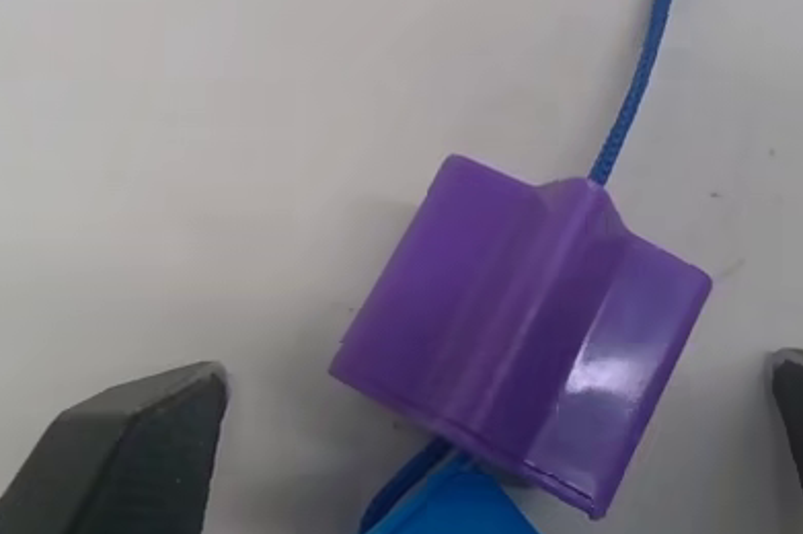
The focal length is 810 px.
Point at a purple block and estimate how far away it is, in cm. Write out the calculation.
Pixel: (520, 325)
Edge pixels: (397, 248), (662, 385)
Span in the image = √((662 - 397)² + (385 - 248)²) = 298 px
True span ≈ 3.1 cm
Distance = focal length · true span / span in the image = 810 · 3.1 / 298 = 8.4 cm
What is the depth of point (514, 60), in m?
0.11
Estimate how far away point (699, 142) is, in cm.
10.8
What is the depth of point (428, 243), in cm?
8.7
